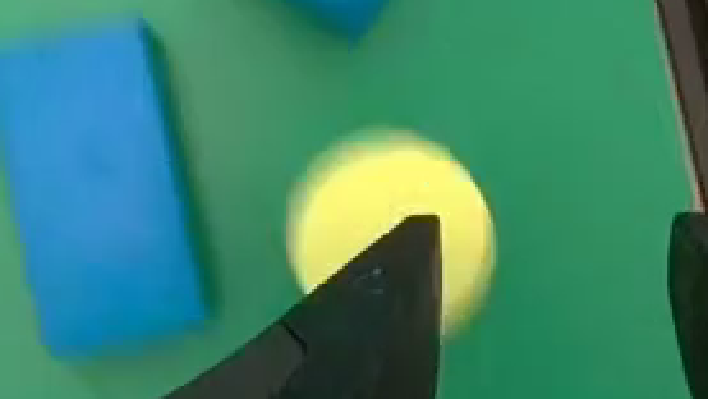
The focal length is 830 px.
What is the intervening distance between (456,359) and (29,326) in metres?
0.08

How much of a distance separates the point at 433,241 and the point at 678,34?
117 millimetres

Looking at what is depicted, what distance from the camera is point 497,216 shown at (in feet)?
0.56

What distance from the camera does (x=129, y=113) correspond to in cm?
15.9

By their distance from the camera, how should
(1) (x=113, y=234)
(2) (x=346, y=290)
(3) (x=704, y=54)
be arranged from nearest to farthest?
(2) (x=346, y=290)
(1) (x=113, y=234)
(3) (x=704, y=54)

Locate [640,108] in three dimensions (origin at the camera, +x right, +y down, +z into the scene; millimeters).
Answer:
(63, -20, 174)

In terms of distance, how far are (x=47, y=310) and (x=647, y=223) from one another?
0.12 m

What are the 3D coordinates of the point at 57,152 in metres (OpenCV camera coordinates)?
(-0.053, -0.009, 0.158)

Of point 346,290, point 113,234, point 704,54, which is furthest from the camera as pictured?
point 704,54

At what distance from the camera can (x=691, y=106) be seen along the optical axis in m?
0.18

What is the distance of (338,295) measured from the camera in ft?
0.27

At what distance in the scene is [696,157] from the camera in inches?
7.08

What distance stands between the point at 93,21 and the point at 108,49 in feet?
0.05

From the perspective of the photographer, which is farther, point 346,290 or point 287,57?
point 287,57

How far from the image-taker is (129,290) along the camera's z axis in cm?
15.8

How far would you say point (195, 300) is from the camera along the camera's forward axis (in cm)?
15.8

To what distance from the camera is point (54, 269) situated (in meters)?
0.16

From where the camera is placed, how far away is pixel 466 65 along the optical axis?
0.17 m

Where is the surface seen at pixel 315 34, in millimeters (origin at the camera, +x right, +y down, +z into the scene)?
(-8, -34, 171)

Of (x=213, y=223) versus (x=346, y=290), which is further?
(x=213, y=223)

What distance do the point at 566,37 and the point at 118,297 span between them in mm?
103

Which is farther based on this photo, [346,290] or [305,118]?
[305,118]

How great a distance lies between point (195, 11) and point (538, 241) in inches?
3.32
